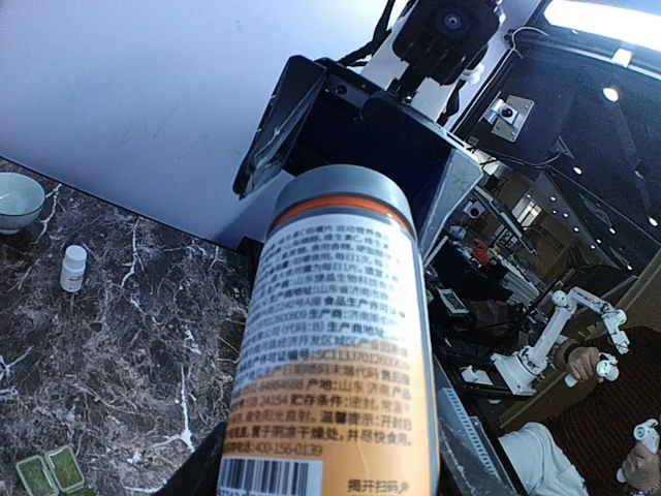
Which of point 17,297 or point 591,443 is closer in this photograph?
point 17,297

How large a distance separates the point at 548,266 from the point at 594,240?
1008 millimetres

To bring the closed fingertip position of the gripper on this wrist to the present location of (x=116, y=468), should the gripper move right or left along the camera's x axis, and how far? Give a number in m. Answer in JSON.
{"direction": "left", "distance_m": 0.206}

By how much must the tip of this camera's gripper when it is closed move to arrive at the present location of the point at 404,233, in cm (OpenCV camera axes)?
(2.2, -5.9, 0.9)

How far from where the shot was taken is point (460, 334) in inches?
120.57

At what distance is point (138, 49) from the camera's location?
0.505 meters

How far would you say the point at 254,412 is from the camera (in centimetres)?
6.7

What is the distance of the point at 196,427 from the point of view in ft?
1.186

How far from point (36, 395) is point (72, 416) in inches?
1.81

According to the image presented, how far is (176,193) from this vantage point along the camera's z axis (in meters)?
0.682

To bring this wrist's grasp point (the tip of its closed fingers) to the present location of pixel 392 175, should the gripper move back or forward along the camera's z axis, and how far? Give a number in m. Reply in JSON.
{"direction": "forward", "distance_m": 0.095}

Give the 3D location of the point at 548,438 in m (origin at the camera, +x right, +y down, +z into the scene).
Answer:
(0.652, 0.542, 0.774)

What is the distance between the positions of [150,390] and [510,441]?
2.883ft

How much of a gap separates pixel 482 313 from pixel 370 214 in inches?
145.58

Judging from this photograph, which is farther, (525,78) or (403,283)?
(525,78)

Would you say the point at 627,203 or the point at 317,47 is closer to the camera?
the point at 317,47

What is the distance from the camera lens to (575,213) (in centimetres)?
440.4

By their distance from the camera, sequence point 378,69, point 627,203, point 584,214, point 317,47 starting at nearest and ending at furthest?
point 378,69 < point 317,47 < point 627,203 < point 584,214

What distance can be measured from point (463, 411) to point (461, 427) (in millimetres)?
60

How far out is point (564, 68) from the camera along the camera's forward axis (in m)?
0.539

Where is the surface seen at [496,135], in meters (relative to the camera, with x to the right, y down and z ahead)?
(0.428, -0.279, 0.769)

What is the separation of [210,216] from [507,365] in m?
0.928

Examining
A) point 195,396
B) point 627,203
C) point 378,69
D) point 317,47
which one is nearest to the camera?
point 378,69

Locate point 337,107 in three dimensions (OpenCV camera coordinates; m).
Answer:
(0.008, -0.077, 0.184)

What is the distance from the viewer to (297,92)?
149 millimetres

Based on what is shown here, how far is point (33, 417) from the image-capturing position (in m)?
0.243

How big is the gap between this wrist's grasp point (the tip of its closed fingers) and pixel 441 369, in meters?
0.804
